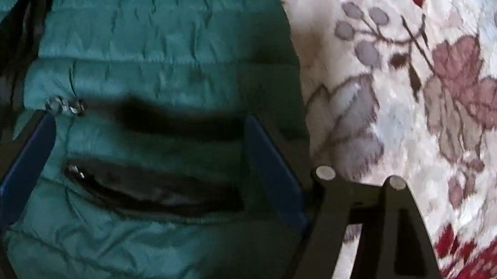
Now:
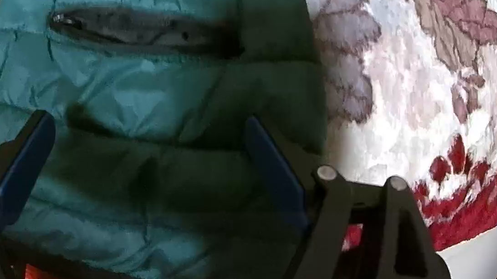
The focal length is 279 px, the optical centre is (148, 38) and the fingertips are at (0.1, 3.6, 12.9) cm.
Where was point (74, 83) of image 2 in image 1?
[93, 236]
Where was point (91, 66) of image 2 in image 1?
[107, 224]
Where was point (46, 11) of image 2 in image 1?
[60, 157]
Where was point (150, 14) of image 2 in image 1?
[157, 175]
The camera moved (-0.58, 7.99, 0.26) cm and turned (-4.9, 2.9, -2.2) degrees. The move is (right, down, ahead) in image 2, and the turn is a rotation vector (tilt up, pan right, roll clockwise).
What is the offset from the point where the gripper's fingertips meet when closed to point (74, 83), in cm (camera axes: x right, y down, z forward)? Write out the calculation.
Same point in image 1: (93, 236)
Lens distortion: too large to triangulate
Depth by eye ≈ 13.8 cm
Right of the camera ≈ -3.8 cm
Down from the camera ≈ 2.3 cm
From the fingertips = (right, down, depth) - fingertips = (-3.8, 2.3, 13.8) - (0.1, 3.6, 12.9) = (-3.9, -1.3, 0.9) cm
Would closing now pinch that exact spot? maybe
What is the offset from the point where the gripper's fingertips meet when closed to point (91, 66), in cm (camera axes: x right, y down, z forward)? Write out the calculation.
Same point in image 1: (107, 224)
Lens distortion: too large to triangulate
Depth by eye ≈ 14.1 cm
Right of the camera = (x - centre x) × depth / focal length = (91 - 148) × 14.1 / 279 = -2.9 cm
Down from the camera = (y - centre y) × depth / focal length = (66 - 38) × 14.1 / 279 = 1.4 cm
From the fingertips = (right, down, depth) - fingertips = (-2.9, 1.4, 14.1) - (0.1, 3.6, 12.9) = (-3.0, -2.2, 1.2) cm
Would closing now pinch that exact spot? no
